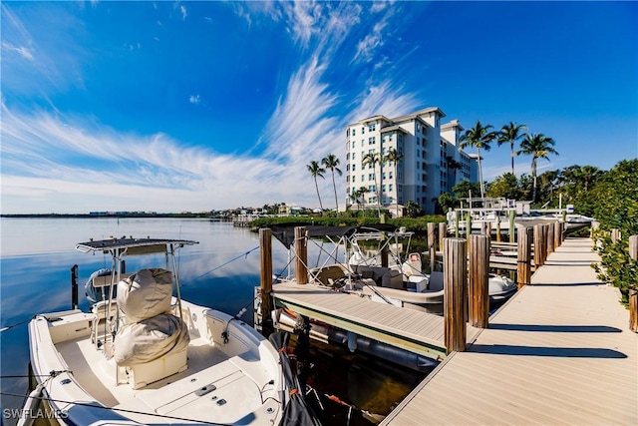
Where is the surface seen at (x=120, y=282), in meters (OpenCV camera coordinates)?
(-3.41, 1.20, 5.02)

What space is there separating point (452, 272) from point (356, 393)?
3996 mm

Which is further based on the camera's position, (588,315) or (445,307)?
(588,315)

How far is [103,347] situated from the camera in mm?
6082

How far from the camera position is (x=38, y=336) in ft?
19.7

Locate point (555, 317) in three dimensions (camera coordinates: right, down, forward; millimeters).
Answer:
(4984, 2204, 6164)

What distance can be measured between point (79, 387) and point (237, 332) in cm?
254

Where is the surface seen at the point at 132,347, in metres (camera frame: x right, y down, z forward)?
(-2.95, 2.12, 4.62)

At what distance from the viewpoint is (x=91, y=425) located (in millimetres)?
3500

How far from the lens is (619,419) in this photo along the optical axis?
307 cm

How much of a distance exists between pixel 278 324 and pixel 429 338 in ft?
20.0

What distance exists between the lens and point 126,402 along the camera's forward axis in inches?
177

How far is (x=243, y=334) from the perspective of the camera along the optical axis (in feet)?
19.4

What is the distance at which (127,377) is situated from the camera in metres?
5.02

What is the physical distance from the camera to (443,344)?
4.84 m

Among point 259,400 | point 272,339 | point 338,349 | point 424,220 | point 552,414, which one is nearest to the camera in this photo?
point 552,414

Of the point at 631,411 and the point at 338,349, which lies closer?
the point at 631,411

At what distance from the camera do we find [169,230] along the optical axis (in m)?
54.0

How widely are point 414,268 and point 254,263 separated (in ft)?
48.1

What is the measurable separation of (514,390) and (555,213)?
3220 centimetres

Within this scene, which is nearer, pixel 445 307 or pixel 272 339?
pixel 445 307

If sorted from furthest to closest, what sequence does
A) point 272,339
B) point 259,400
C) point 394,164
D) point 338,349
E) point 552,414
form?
point 394,164 → point 338,349 → point 272,339 → point 259,400 → point 552,414

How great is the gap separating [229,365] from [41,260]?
28.7m
